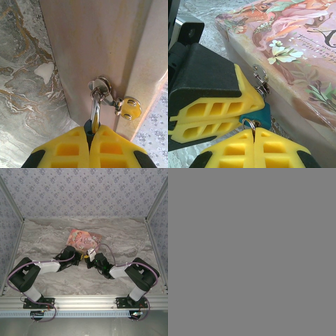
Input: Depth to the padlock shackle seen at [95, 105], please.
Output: 0.09 m
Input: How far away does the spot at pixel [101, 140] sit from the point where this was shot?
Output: 0.07 m
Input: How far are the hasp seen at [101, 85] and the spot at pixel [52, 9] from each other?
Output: 0.05 m
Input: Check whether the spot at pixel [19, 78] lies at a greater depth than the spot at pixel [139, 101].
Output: yes
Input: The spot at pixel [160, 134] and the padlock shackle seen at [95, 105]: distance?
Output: 0.70 m
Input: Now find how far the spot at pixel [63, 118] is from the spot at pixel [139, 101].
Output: 0.13 m
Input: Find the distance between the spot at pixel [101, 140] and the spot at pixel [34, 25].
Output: 0.08 m
